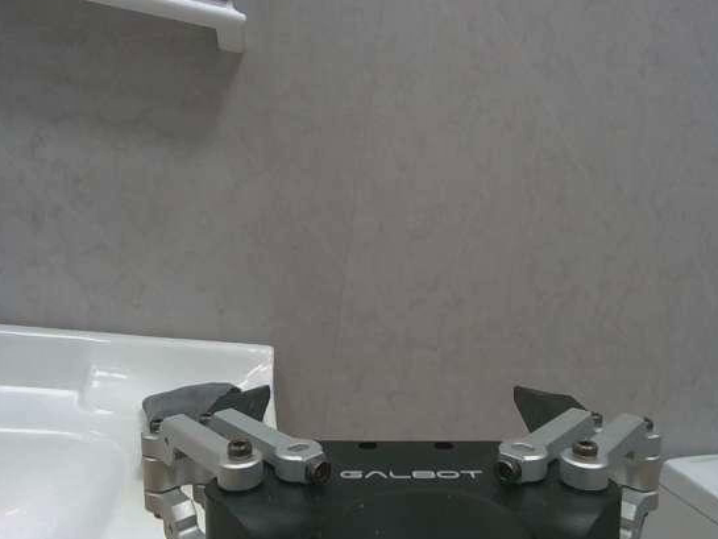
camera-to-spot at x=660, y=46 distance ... 72.9 cm
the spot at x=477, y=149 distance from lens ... 70.2 cm
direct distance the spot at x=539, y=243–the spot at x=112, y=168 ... 57.9 cm
